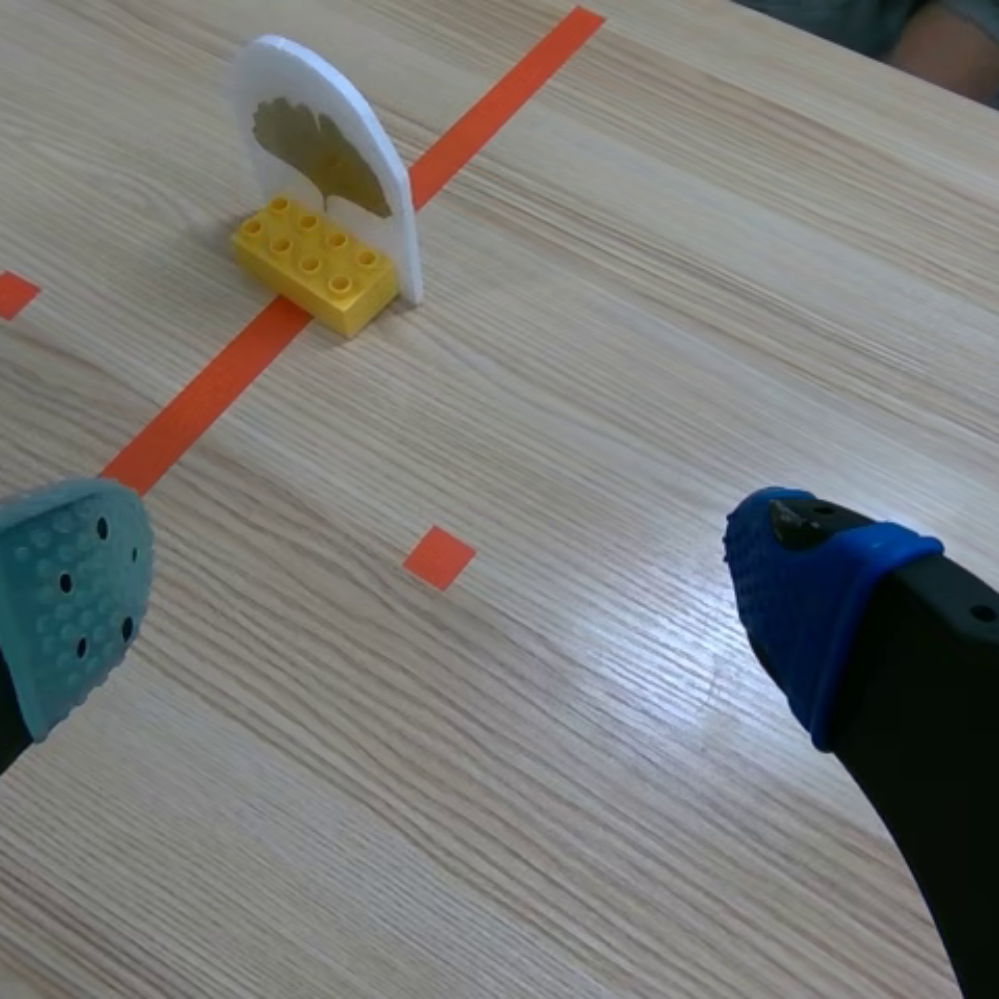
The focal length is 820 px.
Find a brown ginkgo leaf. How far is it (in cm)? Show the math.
Pixel: (300, 136)
Edges: (262, 103), (390, 216)
Size in the image = √((390 - 262)² + (216 - 103)²) = 171 px
Real size ≈ 6.2 cm
Distance = focal length · real size / size in the image = 820 · 6.2 / 171 = 29.7 cm
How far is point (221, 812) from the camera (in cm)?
25.7
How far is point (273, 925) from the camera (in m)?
0.24
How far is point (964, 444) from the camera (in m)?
0.35
